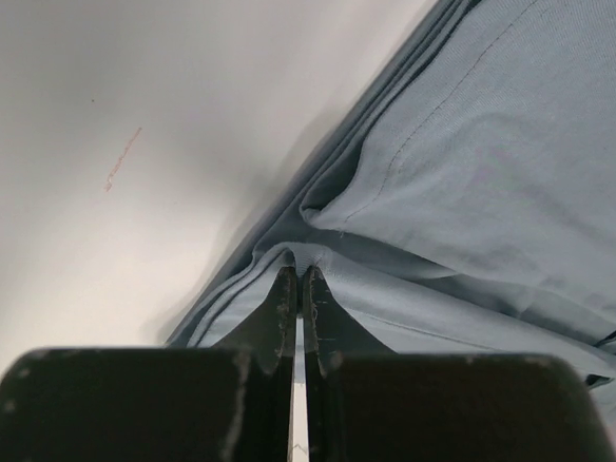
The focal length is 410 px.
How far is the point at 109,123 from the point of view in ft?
0.434

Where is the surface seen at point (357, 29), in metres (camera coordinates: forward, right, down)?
(0.137, 0.016, -0.068)

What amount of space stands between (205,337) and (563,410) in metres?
0.192

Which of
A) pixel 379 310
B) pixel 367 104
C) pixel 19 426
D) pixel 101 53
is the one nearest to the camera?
pixel 19 426

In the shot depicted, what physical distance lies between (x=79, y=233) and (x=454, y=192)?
16.4 centimetres

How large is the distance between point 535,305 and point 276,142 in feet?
0.846

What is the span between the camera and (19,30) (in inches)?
4.34

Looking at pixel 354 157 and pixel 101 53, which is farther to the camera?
pixel 354 157

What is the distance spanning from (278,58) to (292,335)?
9.2 centimetres

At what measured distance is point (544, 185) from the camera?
225mm

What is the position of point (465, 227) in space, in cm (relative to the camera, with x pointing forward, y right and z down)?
(21.9, 8.4, -0.2)

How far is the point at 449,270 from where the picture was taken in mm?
239

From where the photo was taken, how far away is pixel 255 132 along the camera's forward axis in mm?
149

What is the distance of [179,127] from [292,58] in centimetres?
4.4

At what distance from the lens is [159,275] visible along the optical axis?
0.571ft

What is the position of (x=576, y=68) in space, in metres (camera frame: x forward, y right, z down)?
(0.181, 0.119, -0.072)

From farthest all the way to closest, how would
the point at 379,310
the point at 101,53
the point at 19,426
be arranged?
1. the point at 379,310
2. the point at 101,53
3. the point at 19,426

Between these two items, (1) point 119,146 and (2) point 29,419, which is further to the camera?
(1) point 119,146

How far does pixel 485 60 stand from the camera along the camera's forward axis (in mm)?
165

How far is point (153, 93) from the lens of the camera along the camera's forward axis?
131 mm

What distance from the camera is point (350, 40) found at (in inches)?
5.44

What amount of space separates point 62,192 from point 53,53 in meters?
0.046

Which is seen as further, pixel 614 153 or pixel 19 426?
pixel 614 153
